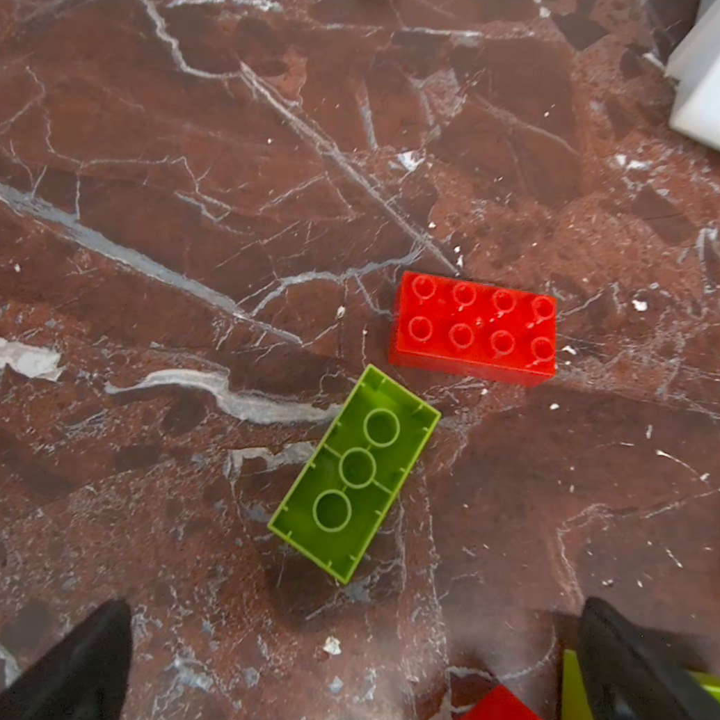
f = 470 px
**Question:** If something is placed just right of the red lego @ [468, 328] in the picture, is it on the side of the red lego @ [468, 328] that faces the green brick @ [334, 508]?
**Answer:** no

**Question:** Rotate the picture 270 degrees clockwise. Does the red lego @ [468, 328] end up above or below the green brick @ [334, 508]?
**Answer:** above

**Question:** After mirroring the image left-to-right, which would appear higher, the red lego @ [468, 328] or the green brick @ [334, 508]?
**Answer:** the red lego

